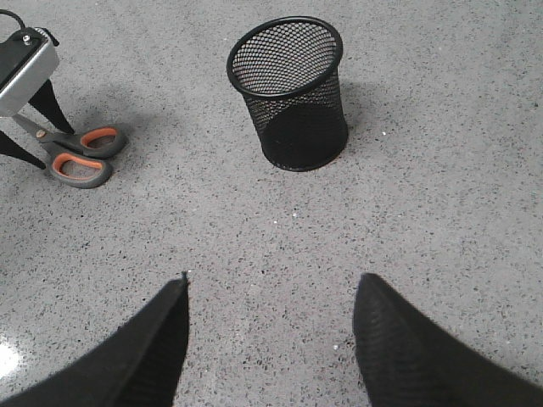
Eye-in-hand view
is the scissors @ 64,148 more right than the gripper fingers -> no
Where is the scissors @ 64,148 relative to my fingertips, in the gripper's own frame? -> left 8.6 in; down 1.5 in; forward 13.2 in
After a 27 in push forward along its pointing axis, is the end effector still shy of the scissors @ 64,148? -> no
